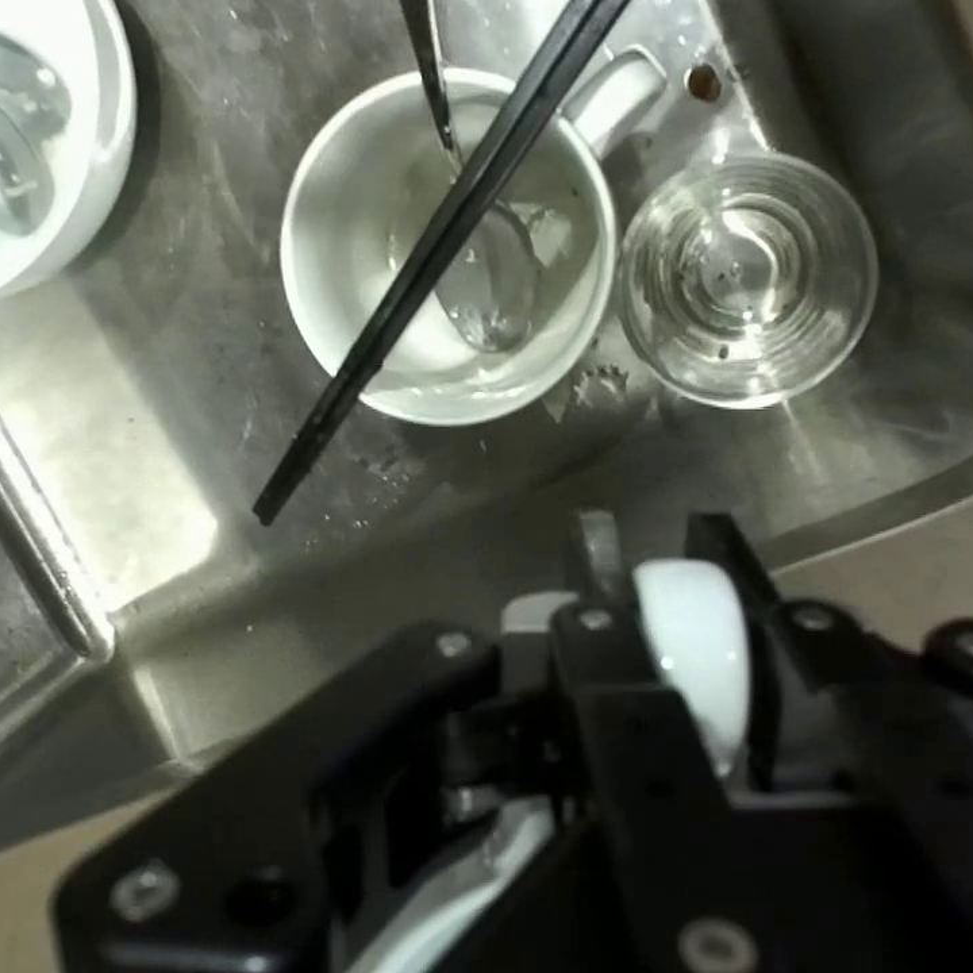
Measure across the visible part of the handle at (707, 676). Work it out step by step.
True span ≈ 3.0 cm
Opposite edges: (676, 558), (732, 767)
Span in pixels = √((732 - 676)² + (767 - 558)²) = 216 px
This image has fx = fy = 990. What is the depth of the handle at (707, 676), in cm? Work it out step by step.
Distance = focal length × true span / span in pixels = 990 × 3.0 / 216 = 13.8 cm
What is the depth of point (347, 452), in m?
0.424
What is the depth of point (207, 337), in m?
0.430
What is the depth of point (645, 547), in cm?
38.5
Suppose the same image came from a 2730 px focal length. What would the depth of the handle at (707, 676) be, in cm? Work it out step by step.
Distance = focal length × true span / span in pixels = 2730 × 3.0 / 216 = 37.9 cm
